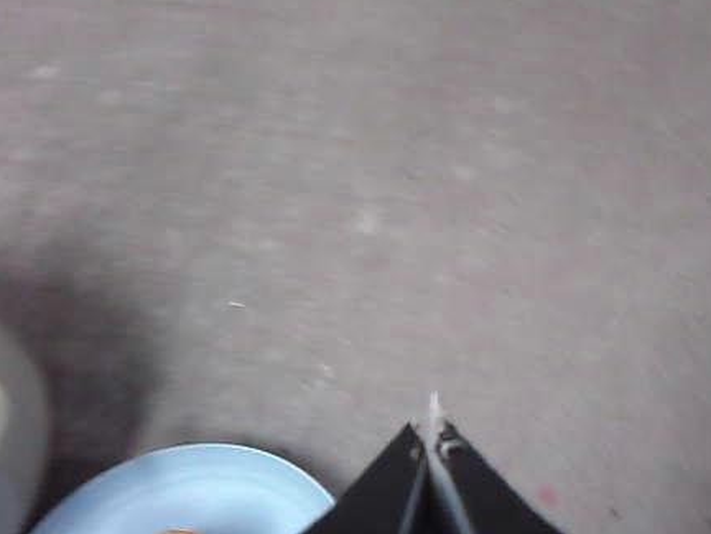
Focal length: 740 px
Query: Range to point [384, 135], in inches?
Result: 23.9 in
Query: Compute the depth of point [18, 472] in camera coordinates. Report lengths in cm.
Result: 40.0 cm
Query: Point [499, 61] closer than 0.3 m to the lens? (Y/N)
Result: N
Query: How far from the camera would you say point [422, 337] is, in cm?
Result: 48.3 cm
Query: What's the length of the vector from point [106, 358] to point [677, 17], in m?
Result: 0.553 m
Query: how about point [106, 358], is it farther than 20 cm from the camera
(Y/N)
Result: Y
